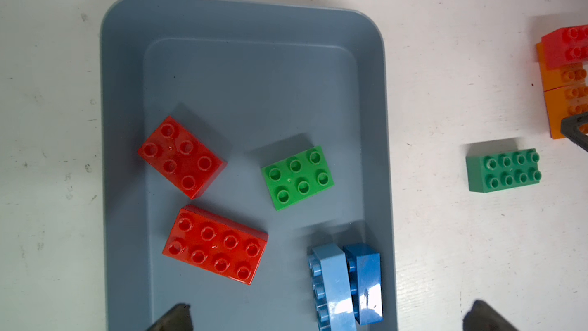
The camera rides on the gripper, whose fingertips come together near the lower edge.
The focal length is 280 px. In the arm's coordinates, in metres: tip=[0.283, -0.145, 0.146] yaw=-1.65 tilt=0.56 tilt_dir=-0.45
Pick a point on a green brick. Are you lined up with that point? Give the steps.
Green brick: pixel (298, 177)
Where the gripper would land: (294, 233)
Gap right in the picture ≈ 0.002 m
Gap up in the picture ≈ 0.043 m
Picture right, in the arm's axes = (cos(yaw), sin(yaw)) = (cos(-1.65), sin(-1.65)) = (-0.079, -0.997)
Picture up, in the arm's axes = (-sin(yaw), cos(yaw)) = (0.997, -0.079)
Move = gap right * picture right + gap up * picture up = 0.002 * (-0.079, -0.997) + 0.043 * (0.997, -0.079) = (0.043, -0.005) m
Goal = tip + move = (0.283, -0.145) + (0.043, -0.005) = (0.326, -0.150) m
Length of the move = sqrt(0.043^2 + (-0.005)^2) = 0.043 m
Lined up (within 0.02 m)? 0.043 >= 0.02, so no
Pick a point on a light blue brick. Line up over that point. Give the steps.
Light blue brick: pixel (326, 259)
Where the gripper would land: (294, 233)
Gap right in the picture ≈ 0.020 m
Gap up in the picture ≈ -0.012 m
Picture right, in the arm's axes = (cos(yaw), sin(yaw)) = (cos(-1.65), sin(-1.65)) = (-0.079, -0.997)
Picture up, in the arm's axes = (-sin(yaw), cos(yaw)) = (0.997, -0.079)
Move = gap right * picture right + gap up * picture up = 0.020 * (-0.079, -0.997) + (-0.012) * (0.997, -0.079) = (-0.014, -0.019) m
Goal = tip + move = (0.283, -0.145) + (-0.014, -0.019) = (0.269, -0.164) m
Length of the move = sqrt((-0.014)^2 + (-0.019)^2) = 0.024 m
Lined up before moving (within 0.02 m)? 0.024 >= 0.02, so no
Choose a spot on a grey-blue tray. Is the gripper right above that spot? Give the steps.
Grey-blue tray: pixel (268, 77)
Where the gripper would land: (294, 233)
Gap right in the picture ≈ -0.022 m
Gap up in the picture ≈ 0.120 m
Picture right, in the arm's axes = (cos(yaw), sin(yaw)) = (cos(-1.65), sin(-1.65)) = (-0.079, -0.997)
Picture up, in the arm's axes = (-sin(yaw), cos(yaw)) = (0.997, -0.079)
Move = gap right * picture right + gap up * picture up = -0.022 * (-0.079, -0.997) + 0.120 * (0.997, -0.079) = (0.121, 0.012) m
Goal = tip + move = (0.283, -0.145) + (0.121, 0.012) = (0.404, -0.133) m
Length of the move = sqrt(0.121^2 + 0.012^2) = 0.122 m
Lined up (within 0.02 m)? 0.122 >= 0.02, so no
